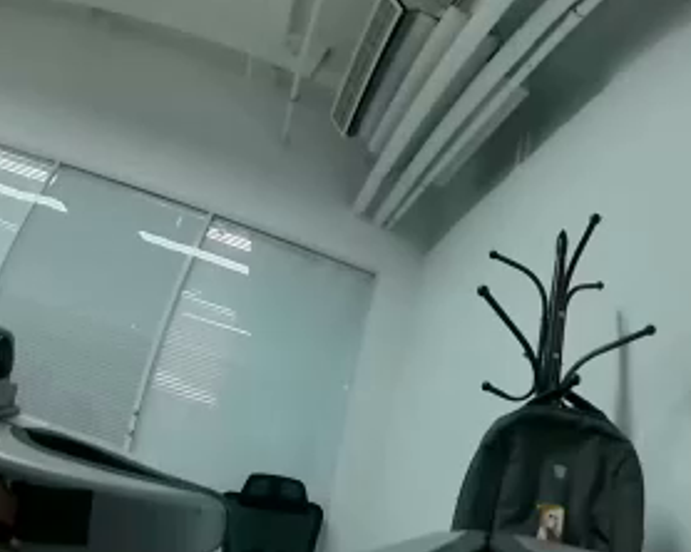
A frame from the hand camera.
- Where along the depth axis is the spot at pixel column 319, row 364, counting from the camera (centimeters)? Roughly is fine. Return JSON.
- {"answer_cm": 232}
- What is the true 3D distance from the spot at pixel column 483, row 225 to the spot at pixel column 657, row 43 (centimeters)? Roughly is fine. Return JSON.
- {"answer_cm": 118}
- Relative to the camera, is the spot at pixel column 379, row 157 farther off than the spot at pixel column 483, row 225? Return JSON.
- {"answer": true}
